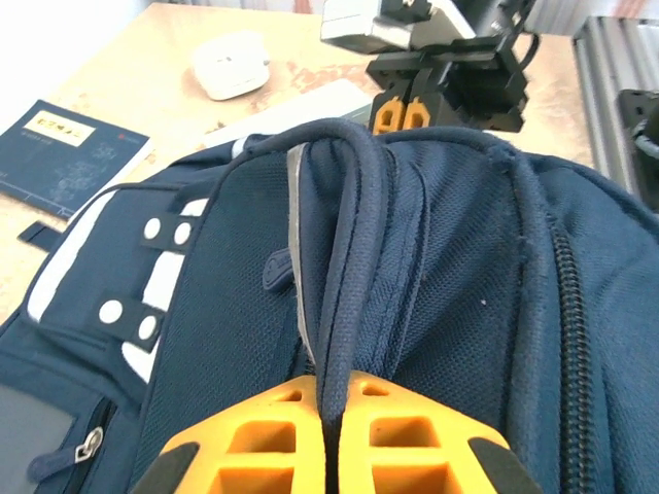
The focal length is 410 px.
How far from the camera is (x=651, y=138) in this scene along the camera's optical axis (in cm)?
41.5

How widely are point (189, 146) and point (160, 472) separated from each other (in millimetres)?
472

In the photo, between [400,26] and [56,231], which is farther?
[56,231]

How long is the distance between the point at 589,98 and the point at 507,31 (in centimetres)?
34.1

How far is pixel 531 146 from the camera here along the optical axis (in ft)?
1.50

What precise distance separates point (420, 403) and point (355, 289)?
0.080 feet

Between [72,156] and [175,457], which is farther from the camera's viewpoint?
[72,156]

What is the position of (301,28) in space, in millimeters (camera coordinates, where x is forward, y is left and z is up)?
(650, 40, 354)

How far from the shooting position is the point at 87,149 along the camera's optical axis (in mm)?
472

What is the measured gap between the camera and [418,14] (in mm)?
215

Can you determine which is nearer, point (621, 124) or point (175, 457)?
point (175, 457)

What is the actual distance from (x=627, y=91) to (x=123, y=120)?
0.63m

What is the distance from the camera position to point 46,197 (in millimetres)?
431

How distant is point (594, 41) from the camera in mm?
580

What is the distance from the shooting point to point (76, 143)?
0.48 meters

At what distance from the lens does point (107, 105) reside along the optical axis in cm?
54.1

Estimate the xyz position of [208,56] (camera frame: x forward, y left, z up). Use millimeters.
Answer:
(540, 158, 257)

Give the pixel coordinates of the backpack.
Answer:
[463, 258]
